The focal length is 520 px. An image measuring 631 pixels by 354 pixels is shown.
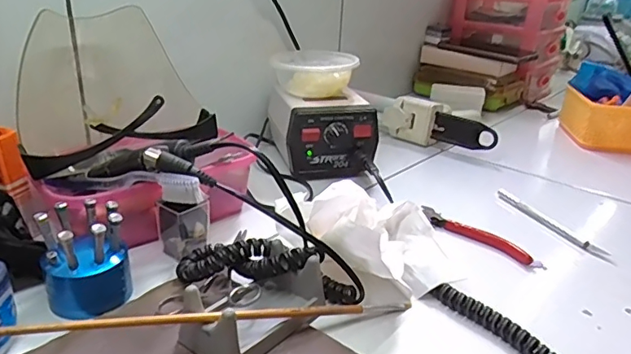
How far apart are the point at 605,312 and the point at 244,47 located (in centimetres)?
48.2

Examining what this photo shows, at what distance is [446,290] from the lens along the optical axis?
0.395 meters

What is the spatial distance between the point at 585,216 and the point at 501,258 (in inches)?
6.63

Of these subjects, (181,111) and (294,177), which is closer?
(181,111)

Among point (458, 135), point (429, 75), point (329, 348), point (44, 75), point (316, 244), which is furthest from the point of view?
point (429, 75)

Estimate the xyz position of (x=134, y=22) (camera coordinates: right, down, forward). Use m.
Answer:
(-0.166, -0.142, 0.472)

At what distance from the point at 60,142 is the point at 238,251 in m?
0.246

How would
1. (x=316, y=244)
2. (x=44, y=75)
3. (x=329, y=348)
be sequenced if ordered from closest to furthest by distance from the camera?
1. (x=329, y=348)
2. (x=316, y=244)
3. (x=44, y=75)

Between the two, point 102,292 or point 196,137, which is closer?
point 102,292

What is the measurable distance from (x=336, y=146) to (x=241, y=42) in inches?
7.44

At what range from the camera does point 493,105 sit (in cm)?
87.4

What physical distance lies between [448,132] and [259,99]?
0.258 metres

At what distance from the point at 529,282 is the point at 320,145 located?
257mm

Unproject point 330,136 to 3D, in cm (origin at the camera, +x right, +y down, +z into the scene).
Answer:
(1.6, -4.5, 57.6)

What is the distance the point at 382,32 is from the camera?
97.7 centimetres

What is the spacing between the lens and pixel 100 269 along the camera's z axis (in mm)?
367

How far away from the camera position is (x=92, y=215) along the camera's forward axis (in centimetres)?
38.3

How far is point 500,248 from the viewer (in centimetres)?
46.8

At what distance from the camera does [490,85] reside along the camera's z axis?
0.870m

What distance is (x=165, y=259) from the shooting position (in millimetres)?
428

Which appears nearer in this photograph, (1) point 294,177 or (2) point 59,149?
(2) point 59,149

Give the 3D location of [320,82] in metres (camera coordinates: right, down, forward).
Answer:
(0.005, -0.108, 0.596)

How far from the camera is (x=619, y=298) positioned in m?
0.410
